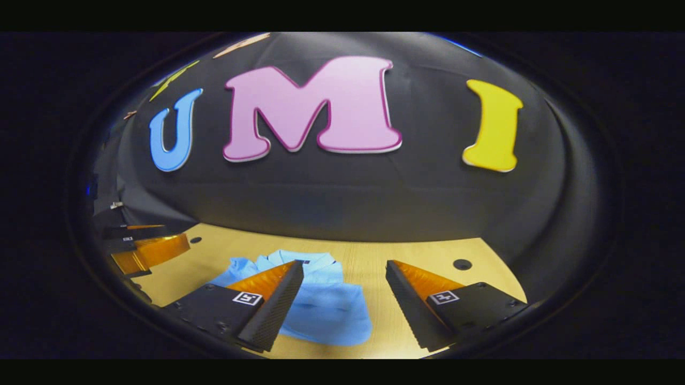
How far back from the lens is the shirt @ <321, 305>? Report lengths in m. Digits only.
0.254
Please tell me the depth of the surface at <449, 295> as seen from the camera. Report lengths in m. Digits only.
0.061
is the surface at <440, 271> behind the table @ <417, 256> depth-wise
(Y/N)
N
Distance between the table @ <417, 256> and the surface at <229, 248> please
Report lengths in m. Digits only.
0.578
I want to know how far the surface at <227, 182> is from the camera. Report lengths in m. Digits only.
0.345
What's the depth of the surface at <428, 252> in this frame? Report lengths in m. Digits only.
0.404
What is the distance between the camera and the surface at <316, 251>? Report lengths in m. Digits only.
0.441
Tell me the distance from the viewpoint to the surface at <289, 217>. Report lengths in m. Digits only.
0.417
